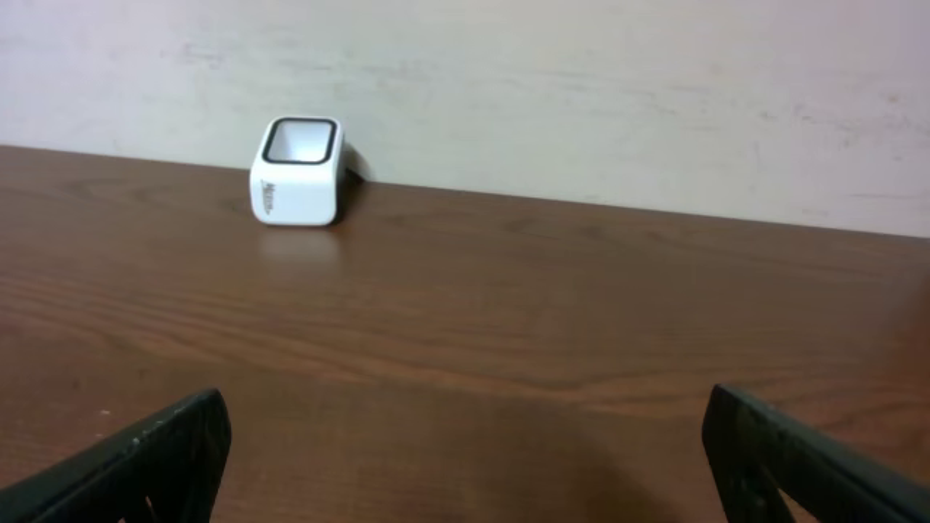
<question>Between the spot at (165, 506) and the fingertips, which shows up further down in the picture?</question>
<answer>In the picture, the spot at (165, 506) appears further down.</answer>
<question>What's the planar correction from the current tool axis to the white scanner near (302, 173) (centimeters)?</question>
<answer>The alignment correction needed for the white scanner near (302, 173) in the gripper's frame is 16 cm to the left and 5 cm down.</answer>
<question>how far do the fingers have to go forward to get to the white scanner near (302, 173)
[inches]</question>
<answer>In the pointing direction, the distance still to close between the jaws and the white scanner near (302, 173) is 15 in.</answer>
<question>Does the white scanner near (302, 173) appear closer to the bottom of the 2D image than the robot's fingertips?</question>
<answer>No.</answer>
